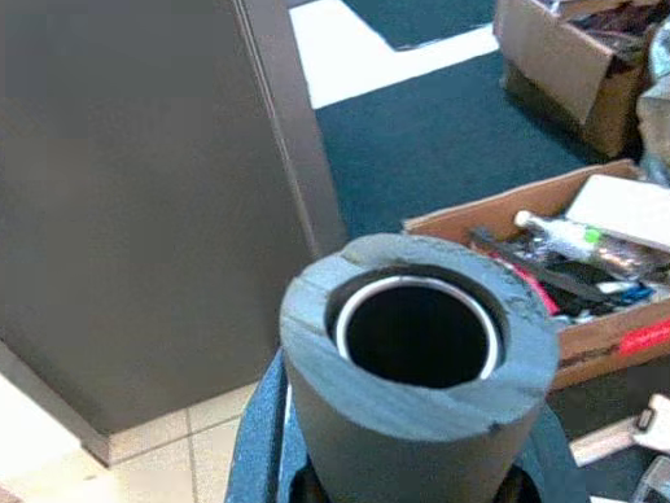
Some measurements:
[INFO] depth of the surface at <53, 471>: 35.6in
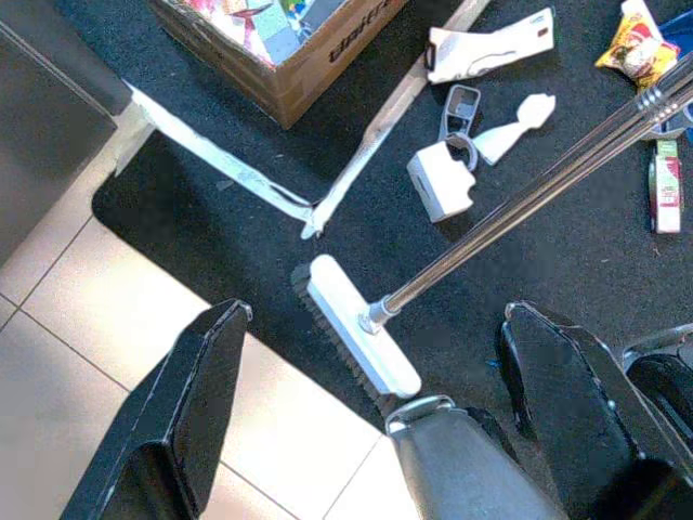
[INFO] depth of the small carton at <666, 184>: 27.4in
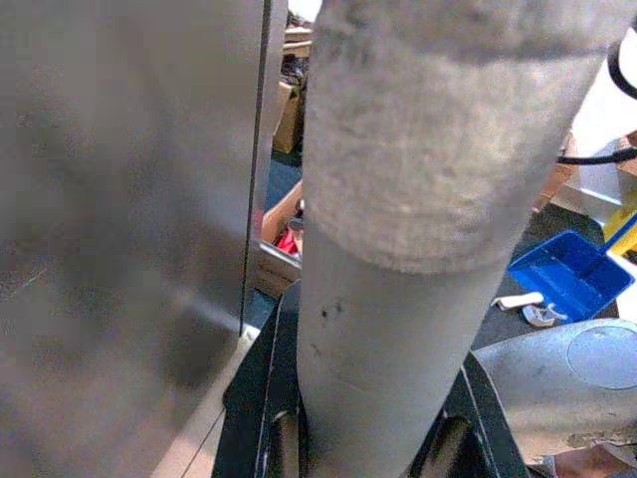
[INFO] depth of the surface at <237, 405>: 2.6in
